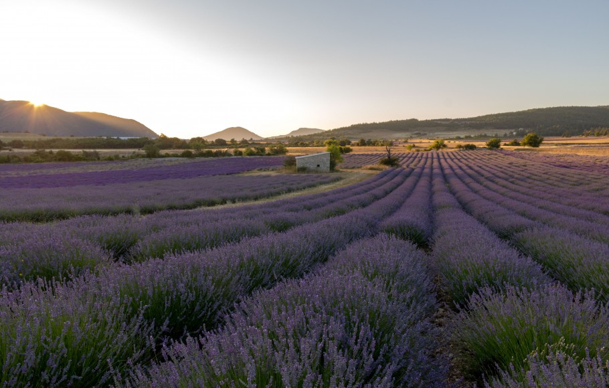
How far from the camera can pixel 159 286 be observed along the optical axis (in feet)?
7.32

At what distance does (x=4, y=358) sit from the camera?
1.34m

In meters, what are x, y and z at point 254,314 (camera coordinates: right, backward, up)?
(-0.29, -1.71, -0.71)

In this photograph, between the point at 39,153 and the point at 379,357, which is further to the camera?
the point at 39,153

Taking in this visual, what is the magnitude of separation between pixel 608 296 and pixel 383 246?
1909mm

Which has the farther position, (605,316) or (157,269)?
(157,269)

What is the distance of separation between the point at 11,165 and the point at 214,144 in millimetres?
49753

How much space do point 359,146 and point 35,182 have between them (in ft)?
233

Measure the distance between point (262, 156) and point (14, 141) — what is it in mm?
49841

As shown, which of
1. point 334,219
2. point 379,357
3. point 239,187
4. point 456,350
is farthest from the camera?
point 239,187

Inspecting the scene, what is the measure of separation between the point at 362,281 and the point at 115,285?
179cm

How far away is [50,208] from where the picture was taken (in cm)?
851

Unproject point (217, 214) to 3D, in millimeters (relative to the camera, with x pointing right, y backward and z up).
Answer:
(-2070, -6871, -484)

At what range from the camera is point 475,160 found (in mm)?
33969

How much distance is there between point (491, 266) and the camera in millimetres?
2785

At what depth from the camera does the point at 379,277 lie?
7.63ft

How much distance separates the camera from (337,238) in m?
4.38

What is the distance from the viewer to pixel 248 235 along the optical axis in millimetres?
4719

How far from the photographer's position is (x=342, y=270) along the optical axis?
8.09 feet

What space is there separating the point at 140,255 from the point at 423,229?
4740 millimetres

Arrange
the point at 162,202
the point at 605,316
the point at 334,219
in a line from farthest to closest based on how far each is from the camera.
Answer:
the point at 162,202, the point at 334,219, the point at 605,316

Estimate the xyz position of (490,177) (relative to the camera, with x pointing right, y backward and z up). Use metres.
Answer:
(11.75, -18.34, 1.04)

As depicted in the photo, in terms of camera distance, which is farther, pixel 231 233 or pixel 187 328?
pixel 231 233
